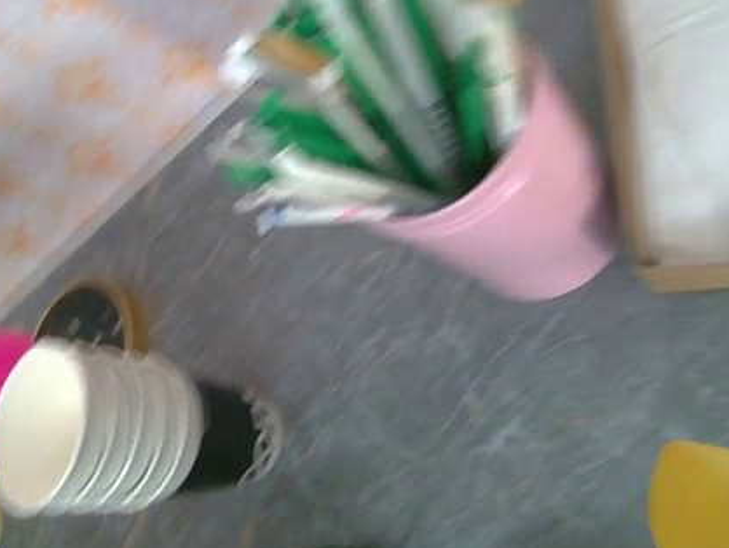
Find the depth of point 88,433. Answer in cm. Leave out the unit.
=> 34.6
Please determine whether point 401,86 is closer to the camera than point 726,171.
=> Yes
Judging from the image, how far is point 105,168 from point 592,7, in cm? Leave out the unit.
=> 47.6
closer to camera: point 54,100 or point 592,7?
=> point 592,7
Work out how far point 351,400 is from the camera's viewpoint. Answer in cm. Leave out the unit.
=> 47.1
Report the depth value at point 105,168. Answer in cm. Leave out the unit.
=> 67.1
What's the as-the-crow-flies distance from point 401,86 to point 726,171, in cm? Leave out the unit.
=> 18.2
